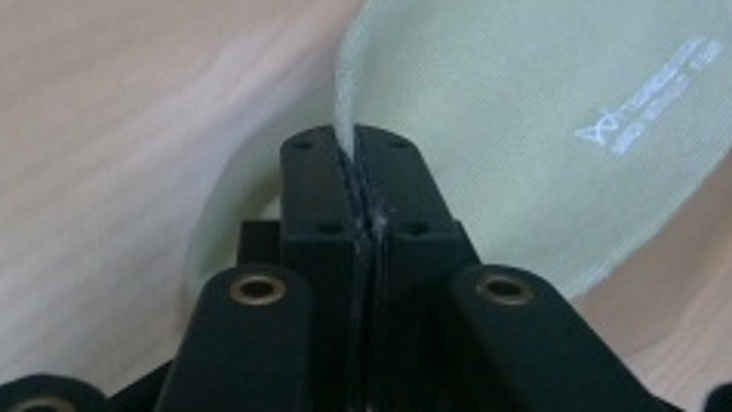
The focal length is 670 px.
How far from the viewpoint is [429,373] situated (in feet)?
0.266

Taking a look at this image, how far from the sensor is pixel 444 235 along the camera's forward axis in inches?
3.14

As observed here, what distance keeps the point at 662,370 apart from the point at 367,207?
12.6 cm

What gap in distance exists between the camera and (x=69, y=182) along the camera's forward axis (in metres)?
0.158

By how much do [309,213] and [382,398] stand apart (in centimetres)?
2.4

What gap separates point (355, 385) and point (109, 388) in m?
0.080

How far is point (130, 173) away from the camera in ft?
0.539

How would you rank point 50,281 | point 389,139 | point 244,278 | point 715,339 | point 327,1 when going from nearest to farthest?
point 244,278, point 389,139, point 50,281, point 715,339, point 327,1

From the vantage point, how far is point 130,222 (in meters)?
0.158

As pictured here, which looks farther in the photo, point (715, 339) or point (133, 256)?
point (715, 339)

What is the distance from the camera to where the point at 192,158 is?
171 millimetres

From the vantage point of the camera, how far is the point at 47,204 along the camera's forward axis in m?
0.154

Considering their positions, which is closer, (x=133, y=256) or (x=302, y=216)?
(x=302, y=216)

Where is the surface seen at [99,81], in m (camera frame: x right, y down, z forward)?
(-0.073, -0.034, 0.175)

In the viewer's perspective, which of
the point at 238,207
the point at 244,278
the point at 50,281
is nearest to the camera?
the point at 244,278

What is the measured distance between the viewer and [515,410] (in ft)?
0.199

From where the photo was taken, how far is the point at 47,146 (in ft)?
0.529

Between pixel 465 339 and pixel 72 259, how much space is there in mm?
112

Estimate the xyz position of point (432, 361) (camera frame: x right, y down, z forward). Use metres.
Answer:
(0.007, 0.018, 0.080)

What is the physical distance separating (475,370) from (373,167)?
1.39 inches

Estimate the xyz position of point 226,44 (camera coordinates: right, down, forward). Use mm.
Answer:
(-42, -48, 193)

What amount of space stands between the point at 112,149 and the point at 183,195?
2.3cm
